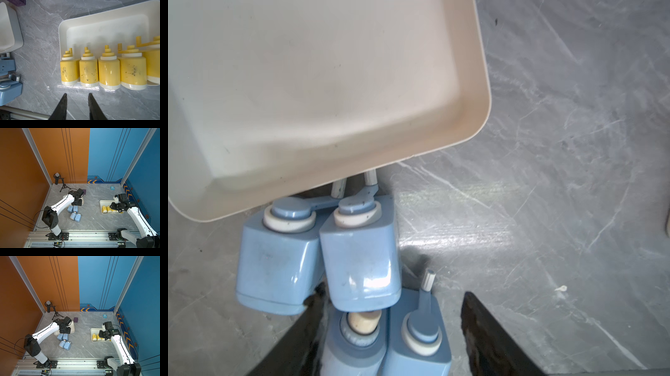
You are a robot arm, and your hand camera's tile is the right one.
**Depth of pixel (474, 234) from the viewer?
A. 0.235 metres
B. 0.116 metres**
A

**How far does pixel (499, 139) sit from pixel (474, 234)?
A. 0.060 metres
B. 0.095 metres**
B

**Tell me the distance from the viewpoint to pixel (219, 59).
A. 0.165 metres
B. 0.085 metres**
A

